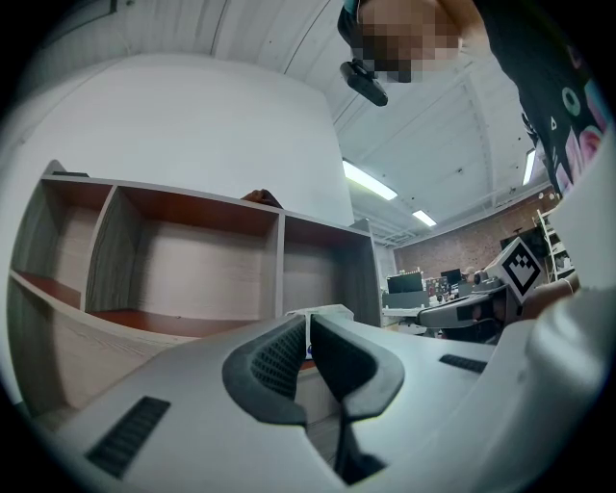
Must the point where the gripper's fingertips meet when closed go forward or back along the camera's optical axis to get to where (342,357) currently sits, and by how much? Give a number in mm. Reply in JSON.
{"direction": "back", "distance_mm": 41}

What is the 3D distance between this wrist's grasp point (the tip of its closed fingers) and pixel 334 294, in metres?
0.341

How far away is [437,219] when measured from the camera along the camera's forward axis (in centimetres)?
379.7

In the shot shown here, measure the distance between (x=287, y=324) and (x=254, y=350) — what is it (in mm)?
35

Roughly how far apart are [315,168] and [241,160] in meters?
0.308

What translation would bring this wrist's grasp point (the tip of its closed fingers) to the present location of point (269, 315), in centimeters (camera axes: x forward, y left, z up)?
(12.7, 7.3, -7.2)

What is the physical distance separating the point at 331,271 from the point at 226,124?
687mm

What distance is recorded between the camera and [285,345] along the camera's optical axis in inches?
3.11

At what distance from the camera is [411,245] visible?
16.482 feet

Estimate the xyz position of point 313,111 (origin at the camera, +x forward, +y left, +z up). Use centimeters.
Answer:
(83.2, -4.5, 95.9)

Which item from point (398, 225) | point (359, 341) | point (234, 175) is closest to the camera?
point (359, 341)

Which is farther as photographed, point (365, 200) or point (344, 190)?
point (365, 200)

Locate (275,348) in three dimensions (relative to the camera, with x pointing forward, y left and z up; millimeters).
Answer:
(70, 17, -58)

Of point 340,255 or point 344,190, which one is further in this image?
point 344,190

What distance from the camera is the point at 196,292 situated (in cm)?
26.1

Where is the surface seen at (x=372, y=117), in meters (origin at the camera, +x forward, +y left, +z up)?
(1.505, -0.879, 1.713)

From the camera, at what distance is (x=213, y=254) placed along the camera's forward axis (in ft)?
0.982

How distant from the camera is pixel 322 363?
0.085 metres

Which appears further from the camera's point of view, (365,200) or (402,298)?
(365,200)

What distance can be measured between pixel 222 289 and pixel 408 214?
4619 mm

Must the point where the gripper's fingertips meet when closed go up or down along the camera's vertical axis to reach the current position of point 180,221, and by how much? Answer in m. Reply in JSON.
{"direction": "up", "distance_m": 0.104}

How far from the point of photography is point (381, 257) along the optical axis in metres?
5.013

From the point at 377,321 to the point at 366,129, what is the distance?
2.370 m

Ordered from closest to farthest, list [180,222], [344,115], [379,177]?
[180,222], [344,115], [379,177]

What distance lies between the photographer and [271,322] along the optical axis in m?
0.093

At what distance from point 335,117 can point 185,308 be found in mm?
2287

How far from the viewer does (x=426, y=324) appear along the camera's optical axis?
0.506 feet
